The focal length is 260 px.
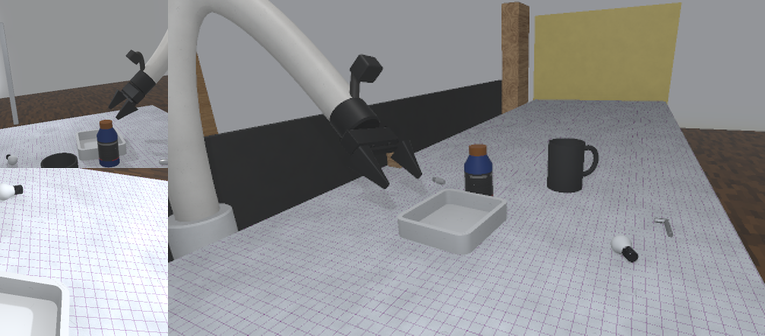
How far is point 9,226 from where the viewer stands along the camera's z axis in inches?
13.33

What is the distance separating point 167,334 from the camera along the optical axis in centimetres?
27.9

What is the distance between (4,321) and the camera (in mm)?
235

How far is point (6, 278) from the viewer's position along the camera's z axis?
24.2 centimetres

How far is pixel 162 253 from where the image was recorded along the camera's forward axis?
378 millimetres
